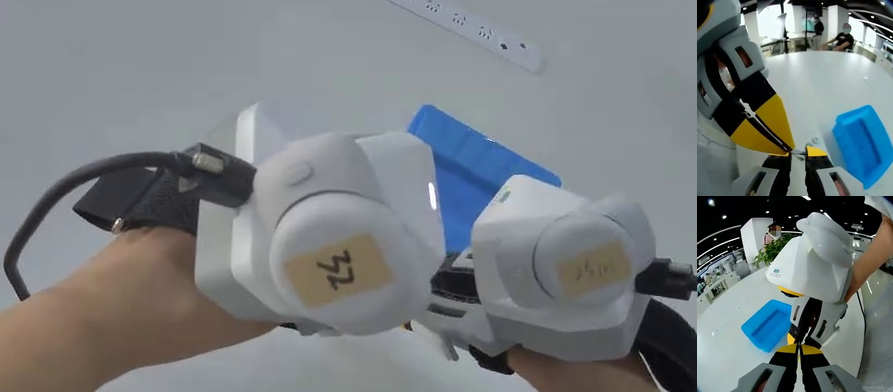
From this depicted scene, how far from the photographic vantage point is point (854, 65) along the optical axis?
0.458 meters

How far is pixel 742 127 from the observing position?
0.049 meters

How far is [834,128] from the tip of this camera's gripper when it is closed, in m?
0.102

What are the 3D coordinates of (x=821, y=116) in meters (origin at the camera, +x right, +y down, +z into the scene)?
(0.071, 0.050, 0.218)

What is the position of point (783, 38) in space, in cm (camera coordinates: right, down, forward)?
(-8.9, -43.7, 52.8)

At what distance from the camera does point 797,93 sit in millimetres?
286

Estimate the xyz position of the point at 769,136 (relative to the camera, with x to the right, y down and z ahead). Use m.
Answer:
(-0.020, 0.029, 0.059)

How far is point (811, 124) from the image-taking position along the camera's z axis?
0.206 meters

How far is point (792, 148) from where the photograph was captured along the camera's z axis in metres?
0.064

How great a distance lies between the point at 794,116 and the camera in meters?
0.227

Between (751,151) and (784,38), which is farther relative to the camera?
(784,38)

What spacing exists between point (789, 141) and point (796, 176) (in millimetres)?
136

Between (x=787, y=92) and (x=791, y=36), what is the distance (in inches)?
81.35

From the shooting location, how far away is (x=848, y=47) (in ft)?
3.911

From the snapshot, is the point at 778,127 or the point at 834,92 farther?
the point at 834,92

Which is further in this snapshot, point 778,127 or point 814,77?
point 814,77

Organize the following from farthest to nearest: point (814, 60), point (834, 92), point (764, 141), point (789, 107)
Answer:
point (814, 60)
point (834, 92)
point (789, 107)
point (764, 141)

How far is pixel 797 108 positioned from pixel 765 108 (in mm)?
191

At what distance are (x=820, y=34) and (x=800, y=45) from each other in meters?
0.646

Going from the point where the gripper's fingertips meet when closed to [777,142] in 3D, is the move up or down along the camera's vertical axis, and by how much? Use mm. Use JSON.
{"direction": "up", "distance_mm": 35}

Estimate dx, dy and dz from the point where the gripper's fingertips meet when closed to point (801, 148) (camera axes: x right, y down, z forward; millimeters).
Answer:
(6, 39, 45)

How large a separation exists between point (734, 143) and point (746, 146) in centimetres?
20.0

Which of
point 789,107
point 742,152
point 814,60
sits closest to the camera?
point 742,152

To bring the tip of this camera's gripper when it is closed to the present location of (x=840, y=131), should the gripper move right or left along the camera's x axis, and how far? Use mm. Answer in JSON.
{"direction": "right", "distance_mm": 84}

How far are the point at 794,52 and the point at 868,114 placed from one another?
634 mm

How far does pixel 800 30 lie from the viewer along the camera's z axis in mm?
2789

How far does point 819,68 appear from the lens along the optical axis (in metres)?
0.408
